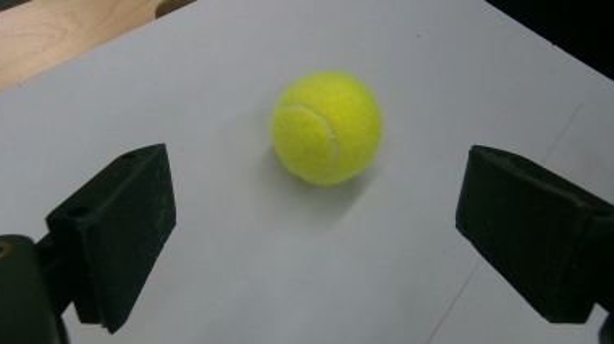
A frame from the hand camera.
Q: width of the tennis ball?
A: It measures about 6.1 cm.
